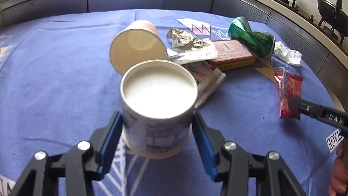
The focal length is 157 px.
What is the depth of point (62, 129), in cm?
14.8
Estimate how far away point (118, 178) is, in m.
0.123
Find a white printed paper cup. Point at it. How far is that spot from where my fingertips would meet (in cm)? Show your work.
Where the fingertips would meet: pixel (156, 120), depth ≈ 13.1 cm
White printed paper cup: pixel (158, 93), depth ≈ 10.3 cm
Ahead = object depth − fingertip depth = 10.3 − 13.1 = -2.8 cm
Right of the fingertips ≈ 0.1 cm
Down from the fingertips ≈ -2.5 cm
Distance = √(ahead² + right² + down²) = √((-2.8)² + 0.1² + (-2.5)²) = 3.8 cm
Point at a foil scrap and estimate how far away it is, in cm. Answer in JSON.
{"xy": [184, 38], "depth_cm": 24.5}
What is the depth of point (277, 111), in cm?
19.5
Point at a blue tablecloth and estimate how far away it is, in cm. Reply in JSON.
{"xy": [40, 76], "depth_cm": 19.7}
